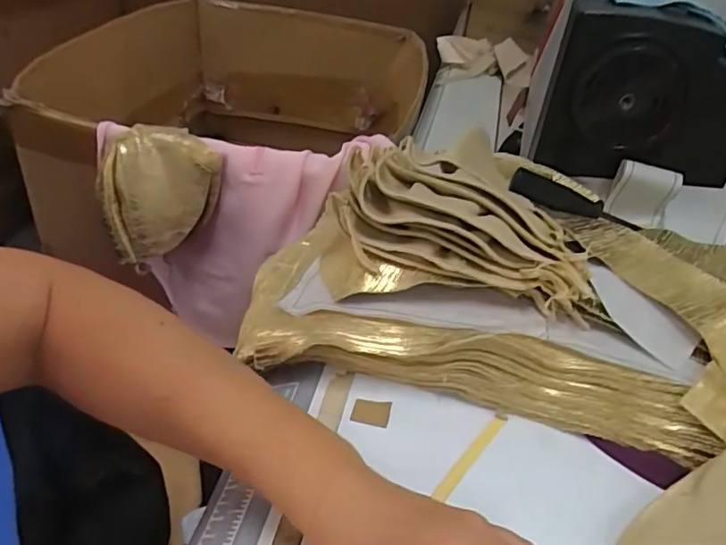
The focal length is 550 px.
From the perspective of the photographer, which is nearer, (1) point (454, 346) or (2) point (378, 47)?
(1) point (454, 346)

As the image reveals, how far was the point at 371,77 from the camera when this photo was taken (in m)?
1.200

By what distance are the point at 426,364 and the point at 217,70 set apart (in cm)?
98.9

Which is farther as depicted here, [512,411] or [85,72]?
[85,72]

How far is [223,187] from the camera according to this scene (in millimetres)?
640

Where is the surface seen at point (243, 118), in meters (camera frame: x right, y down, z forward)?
(-0.263, -0.339, 1.233)

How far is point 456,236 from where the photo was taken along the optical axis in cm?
39.8

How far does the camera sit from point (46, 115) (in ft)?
2.173

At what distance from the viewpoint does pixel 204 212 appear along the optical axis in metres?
0.657

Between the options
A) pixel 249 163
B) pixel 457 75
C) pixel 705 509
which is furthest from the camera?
pixel 457 75

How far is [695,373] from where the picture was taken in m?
0.369

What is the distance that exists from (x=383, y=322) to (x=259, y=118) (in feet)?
3.153

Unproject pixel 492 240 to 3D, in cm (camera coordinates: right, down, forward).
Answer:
(9.4, -2.3, 39.9)

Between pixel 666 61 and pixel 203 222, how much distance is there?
502 millimetres

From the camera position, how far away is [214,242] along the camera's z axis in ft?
2.225

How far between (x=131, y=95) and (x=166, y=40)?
127mm

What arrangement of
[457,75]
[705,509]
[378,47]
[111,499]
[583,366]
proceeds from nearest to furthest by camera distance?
[705,509]
[583,366]
[111,499]
[457,75]
[378,47]

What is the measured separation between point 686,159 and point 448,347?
1.001ft

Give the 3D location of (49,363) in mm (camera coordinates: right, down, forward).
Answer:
(-164, 47, 297)

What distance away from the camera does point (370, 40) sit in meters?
1.150

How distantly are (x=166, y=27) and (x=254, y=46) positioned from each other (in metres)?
0.173

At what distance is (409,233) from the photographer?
410 millimetres

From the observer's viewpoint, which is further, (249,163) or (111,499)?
(249,163)
